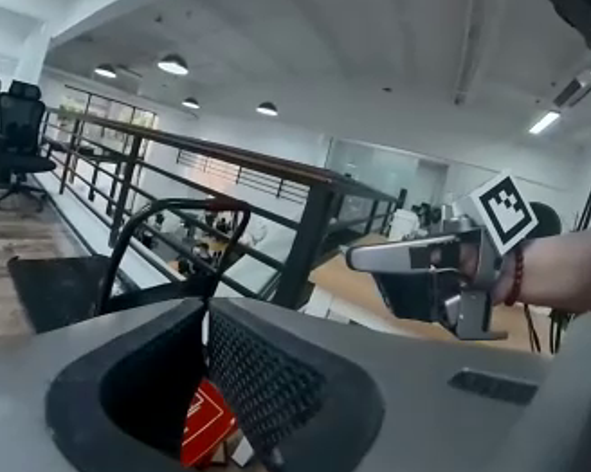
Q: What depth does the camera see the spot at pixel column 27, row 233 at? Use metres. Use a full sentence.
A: The camera is separated from the spot at pixel column 27, row 233 by 1.40 meters.
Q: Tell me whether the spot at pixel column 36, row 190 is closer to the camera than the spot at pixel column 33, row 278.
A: no
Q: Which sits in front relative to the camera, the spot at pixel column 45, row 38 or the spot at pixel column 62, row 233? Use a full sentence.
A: Of the two, the spot at pixel column 45, row 38 and the spot at pixel column 62, row 233, the one nearest the camera is the spot at pixel column 62, row 233.
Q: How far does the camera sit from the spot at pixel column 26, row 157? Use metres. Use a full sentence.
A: The camera is separated from the spot at pixel column 26, row 157 by 1.57 meters.
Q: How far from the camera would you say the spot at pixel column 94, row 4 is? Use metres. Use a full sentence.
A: The estimated depth of the spot at pixel column 94, row 4 from the camera is 1.74 meters.
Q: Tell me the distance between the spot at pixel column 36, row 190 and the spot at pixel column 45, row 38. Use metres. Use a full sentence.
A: The distance of the spot at pixel column 36, row 190 from the spot at pixel column 45, row 38 is about 2.99 meters.
